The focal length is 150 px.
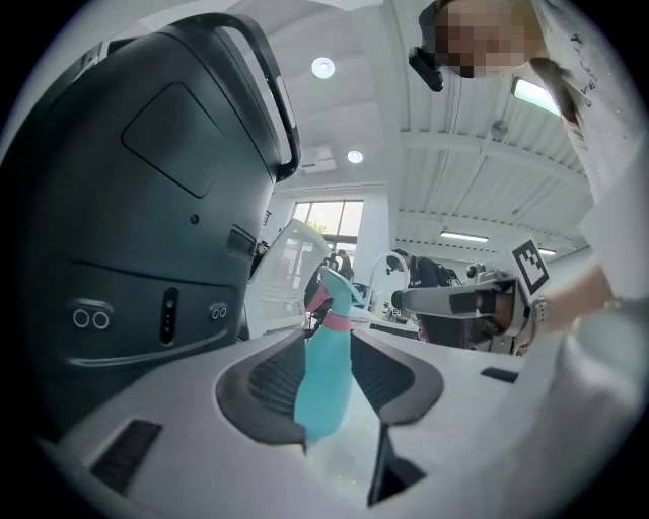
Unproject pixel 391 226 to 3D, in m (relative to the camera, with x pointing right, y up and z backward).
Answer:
(1.560, 0.759, -3.474)

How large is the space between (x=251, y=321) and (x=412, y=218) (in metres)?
3.584

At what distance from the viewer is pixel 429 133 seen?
131.1cm

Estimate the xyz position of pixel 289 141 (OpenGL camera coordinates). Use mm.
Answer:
(-96, 302, -334)

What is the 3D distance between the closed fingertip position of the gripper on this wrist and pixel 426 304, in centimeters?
8.3

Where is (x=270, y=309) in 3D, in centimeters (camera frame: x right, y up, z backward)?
(-24.9, -22.8, -63.4)

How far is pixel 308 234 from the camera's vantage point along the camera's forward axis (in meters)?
0.689

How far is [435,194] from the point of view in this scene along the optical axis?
2340mm

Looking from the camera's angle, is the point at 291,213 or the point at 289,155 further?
the point at 291,213

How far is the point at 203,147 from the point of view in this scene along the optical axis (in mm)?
166

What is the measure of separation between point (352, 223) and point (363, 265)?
1658 millimetres

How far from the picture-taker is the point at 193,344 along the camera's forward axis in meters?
0.202

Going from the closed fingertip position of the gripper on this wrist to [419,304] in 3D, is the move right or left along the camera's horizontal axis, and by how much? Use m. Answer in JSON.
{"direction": "right", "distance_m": 0.076}

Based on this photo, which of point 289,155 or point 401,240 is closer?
point 289,155

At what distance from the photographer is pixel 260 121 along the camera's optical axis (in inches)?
10.33

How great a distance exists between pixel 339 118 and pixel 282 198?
417.2 centimetres

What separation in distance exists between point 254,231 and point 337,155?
17.642 feet

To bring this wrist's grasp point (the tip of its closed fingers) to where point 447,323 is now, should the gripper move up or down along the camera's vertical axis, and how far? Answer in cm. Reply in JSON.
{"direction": "down", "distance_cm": 2.7}

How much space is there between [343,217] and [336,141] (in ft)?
8.671

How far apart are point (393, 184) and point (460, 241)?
323.2cm

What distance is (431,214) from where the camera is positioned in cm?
294.5

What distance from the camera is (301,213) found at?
6.280m

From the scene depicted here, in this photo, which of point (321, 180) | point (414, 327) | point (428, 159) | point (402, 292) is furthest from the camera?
point (321, 180)

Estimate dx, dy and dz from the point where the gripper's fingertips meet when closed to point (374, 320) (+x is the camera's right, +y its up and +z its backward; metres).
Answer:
(0.359, -0.429, -0.991)

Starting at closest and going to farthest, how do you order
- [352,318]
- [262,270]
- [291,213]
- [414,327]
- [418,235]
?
[352,318], [262,270], [414,327], [418,235], [291,213]

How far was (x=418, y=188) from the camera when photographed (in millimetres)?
2357

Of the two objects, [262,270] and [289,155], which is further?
[262,270]
